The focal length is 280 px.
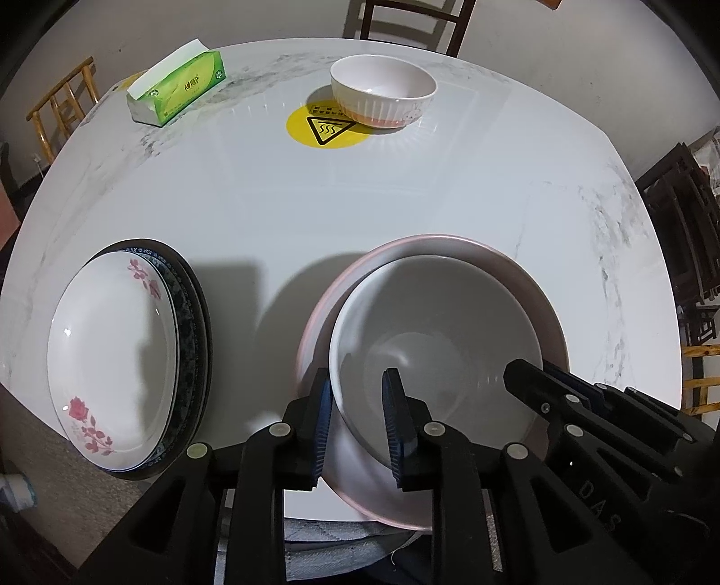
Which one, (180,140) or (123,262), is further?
(180,140)

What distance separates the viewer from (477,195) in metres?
0.25

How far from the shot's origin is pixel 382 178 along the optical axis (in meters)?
0.24

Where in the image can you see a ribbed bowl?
[383,95]

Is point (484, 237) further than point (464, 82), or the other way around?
point (464, 82)

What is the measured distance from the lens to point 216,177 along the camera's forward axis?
0.23 meters

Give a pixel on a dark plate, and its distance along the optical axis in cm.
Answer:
(194, 324), 16.3 cm

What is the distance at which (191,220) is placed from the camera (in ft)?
0.70

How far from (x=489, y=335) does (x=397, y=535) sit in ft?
0.63

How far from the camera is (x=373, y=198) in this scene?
0.774ft

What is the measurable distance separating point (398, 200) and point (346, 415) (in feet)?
0.64

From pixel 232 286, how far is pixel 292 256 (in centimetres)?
5.4

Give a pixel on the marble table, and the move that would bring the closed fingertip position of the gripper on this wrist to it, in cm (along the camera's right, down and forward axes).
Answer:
[405,194], offset (4.4, -13.9, 11.0)

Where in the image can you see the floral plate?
(113, 356)

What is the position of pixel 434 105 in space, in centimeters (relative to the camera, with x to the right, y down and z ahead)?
(10.3, -27.3, 29.4)

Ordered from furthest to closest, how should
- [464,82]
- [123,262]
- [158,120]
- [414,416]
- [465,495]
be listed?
1. [464,82]
2. [158,120]
3. [123,262]
4. [414,416]
5. [465,495]

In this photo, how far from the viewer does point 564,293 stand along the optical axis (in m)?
0.23

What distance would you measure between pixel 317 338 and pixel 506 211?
24.7 centimetres

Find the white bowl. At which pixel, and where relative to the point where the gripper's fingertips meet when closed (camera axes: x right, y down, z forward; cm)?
[432, 342], offset (4.3, -1.3, 2.5)

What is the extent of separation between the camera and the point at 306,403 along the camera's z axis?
0.09 metres

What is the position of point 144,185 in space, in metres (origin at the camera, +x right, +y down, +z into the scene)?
(-0.242, -0.136, 0.220)

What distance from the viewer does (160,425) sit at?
0.432 ft

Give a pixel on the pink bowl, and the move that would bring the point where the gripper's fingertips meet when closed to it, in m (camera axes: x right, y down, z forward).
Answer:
(536, 288), offset (0.100, -0.045, 0.003)
